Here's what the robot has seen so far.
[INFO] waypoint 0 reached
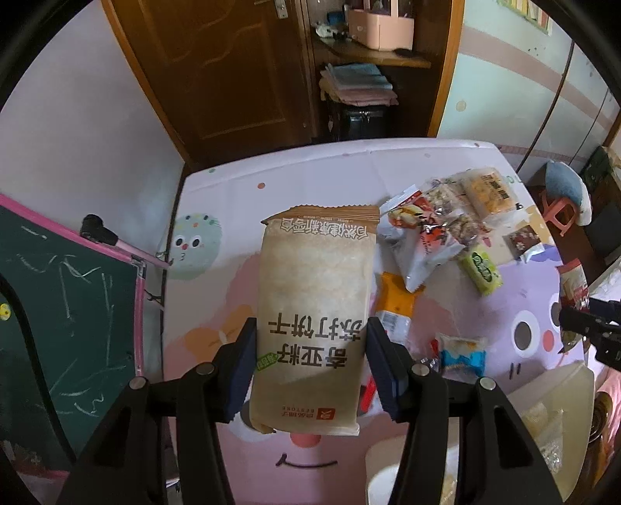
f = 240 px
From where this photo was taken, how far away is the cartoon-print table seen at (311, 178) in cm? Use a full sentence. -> Seen from the camera, the cartoon-print table seen at (311, 178) lies at a depth of 35.3 centimeters.
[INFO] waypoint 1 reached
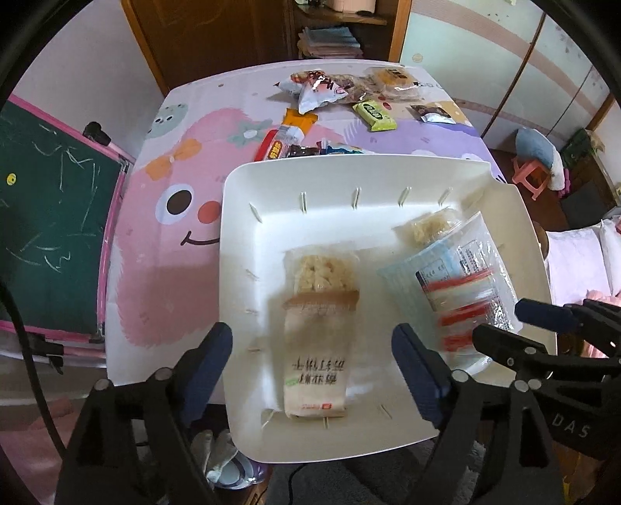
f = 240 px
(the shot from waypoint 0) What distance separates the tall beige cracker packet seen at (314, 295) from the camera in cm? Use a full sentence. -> Relative to the camera, the tall beige cracker packet seen at (314, 295) sits at a depth of 11.0 centimeters.
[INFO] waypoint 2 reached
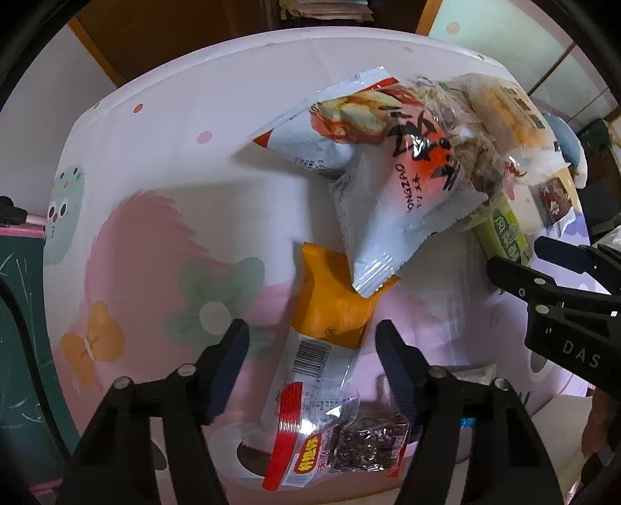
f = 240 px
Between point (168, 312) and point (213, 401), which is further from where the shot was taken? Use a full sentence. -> Between point (213, 401) and point (168, 312), the object deeper in the scene is point (168, 312).
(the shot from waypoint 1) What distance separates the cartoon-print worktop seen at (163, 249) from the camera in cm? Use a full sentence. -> The camera sees the cartoon-print worktop seen at (163, 249) at a depth of 27.1 centimeters.
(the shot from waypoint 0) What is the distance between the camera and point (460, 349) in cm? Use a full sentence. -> The distance between the camera and point (460, 349) comes out to 21.0 centimeters.
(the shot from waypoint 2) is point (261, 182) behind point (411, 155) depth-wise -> Yes
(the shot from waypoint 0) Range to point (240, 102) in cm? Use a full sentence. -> Relative to the camera, point (240, 102) sits at a depth of 104.6 centimeters.
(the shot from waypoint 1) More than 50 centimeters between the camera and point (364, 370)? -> No
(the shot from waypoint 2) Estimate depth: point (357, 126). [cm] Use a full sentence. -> The z-distance from the camera to point (357, 126) is 8.5 centimeters.
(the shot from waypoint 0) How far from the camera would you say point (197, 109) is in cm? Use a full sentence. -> The camera sees point (197, 109) at a depth of 102.7 centimeters.
